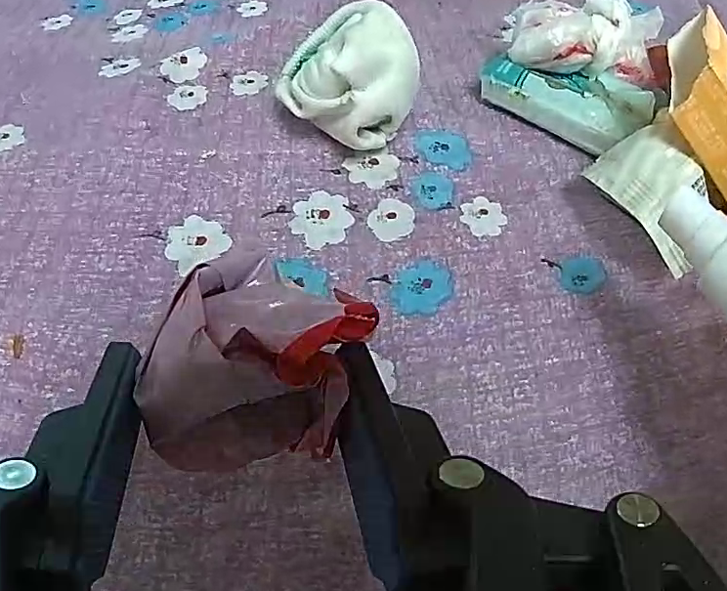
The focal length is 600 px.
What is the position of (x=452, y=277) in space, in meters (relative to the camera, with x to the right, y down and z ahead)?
(0.030, -0.005, 0.200)

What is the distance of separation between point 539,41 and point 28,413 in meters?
0.248

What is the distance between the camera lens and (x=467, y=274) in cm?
20.2

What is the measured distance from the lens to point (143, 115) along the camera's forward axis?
240 millimetres

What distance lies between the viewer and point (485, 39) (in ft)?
1.028

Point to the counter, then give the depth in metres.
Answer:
(64, 141), 0.225 metres

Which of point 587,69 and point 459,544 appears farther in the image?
point 587,69

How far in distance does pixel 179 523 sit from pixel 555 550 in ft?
0.320

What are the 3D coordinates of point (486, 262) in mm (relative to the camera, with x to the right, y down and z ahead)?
(43, -11, 205)

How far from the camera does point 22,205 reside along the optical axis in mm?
199

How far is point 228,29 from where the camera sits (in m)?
0.297

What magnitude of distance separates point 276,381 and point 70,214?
14.7 centimetres

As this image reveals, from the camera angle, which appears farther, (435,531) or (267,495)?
(267,495)

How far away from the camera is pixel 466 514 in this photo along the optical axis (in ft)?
0.260

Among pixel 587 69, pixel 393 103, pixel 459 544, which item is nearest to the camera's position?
pixel 459 544

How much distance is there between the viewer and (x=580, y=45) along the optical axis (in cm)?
24.6

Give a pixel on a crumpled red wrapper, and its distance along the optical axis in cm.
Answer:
(241,375), 9.0 cm

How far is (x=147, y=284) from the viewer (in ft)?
0.606

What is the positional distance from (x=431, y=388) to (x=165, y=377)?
9.5cm
